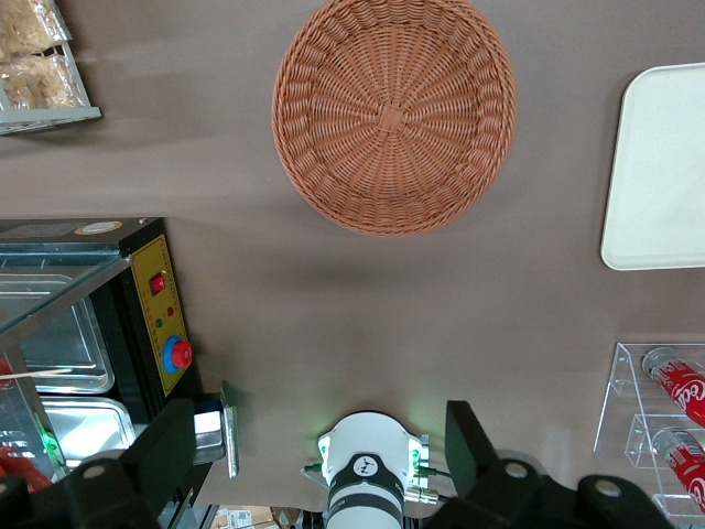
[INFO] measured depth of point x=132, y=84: 57.3cm.
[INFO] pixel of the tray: x=661, y=165
